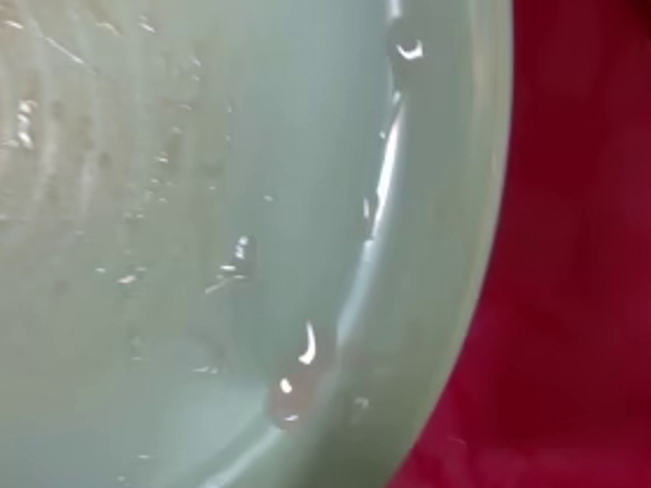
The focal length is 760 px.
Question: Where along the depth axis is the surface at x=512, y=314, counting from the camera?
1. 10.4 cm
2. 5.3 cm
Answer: 1

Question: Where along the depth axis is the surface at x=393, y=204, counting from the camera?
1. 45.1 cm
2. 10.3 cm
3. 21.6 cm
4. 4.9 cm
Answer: 2

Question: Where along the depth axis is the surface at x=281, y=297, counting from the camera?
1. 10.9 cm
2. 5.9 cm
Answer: 1

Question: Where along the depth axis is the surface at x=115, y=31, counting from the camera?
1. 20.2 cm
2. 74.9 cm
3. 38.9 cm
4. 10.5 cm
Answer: 4

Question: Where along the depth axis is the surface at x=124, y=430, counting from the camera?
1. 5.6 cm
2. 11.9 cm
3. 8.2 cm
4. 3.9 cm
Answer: 2

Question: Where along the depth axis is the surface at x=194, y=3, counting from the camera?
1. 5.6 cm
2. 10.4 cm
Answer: 2

